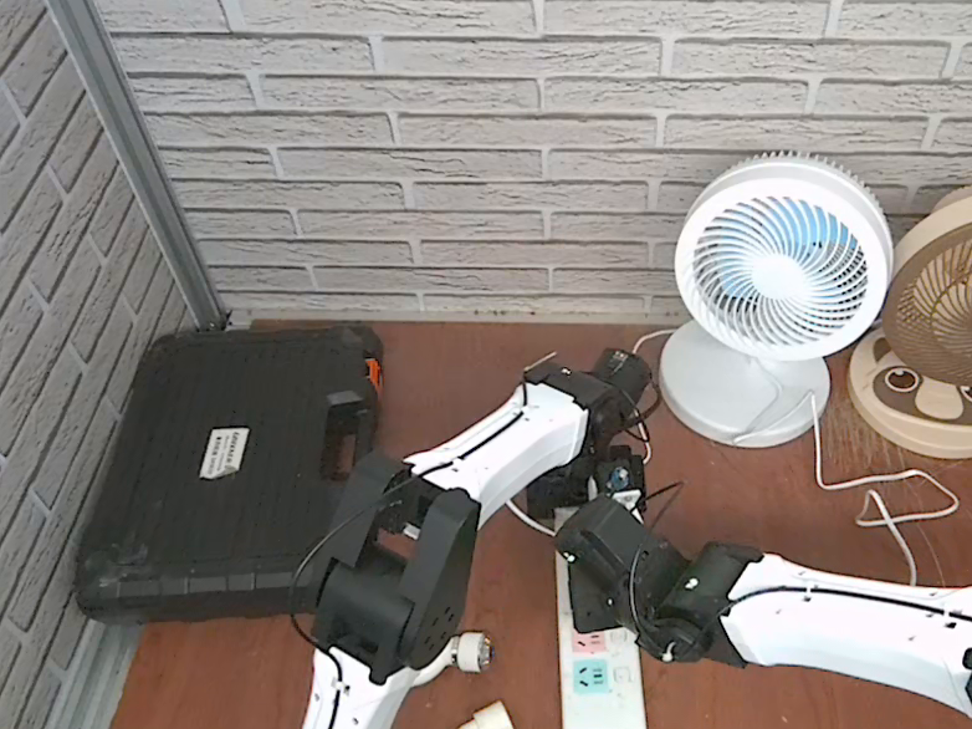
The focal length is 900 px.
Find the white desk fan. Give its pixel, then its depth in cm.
(781, 259), 90.8 cm
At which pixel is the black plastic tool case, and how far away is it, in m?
(235, 462), 0.985 m
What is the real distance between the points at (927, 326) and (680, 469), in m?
0.322
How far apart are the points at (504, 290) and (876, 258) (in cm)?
53.6
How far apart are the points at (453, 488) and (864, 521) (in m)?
0.576
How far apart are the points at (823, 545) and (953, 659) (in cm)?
52.3
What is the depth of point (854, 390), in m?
1.140
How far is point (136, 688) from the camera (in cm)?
90.9
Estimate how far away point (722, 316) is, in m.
0.980
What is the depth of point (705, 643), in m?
0.637
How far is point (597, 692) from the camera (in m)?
0.877
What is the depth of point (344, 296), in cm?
124.3
